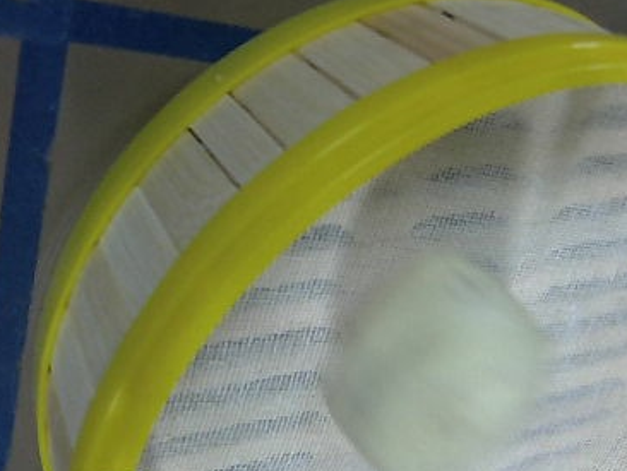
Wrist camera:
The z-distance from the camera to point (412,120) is 15.2 cm.
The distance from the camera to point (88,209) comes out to 19.4 cm.
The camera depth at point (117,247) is 17.9 cm.
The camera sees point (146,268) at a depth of 16.4 cm.
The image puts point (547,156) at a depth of 21.6 cm.
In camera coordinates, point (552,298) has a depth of 24.7 cm.
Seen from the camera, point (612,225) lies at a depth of 24.1 cm.
